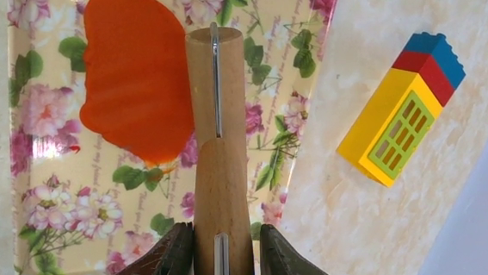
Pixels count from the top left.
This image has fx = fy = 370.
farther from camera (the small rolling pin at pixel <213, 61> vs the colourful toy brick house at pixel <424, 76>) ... colourful toy brick house
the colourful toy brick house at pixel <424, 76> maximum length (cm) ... 14
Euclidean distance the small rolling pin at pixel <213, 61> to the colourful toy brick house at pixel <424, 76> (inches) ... 10
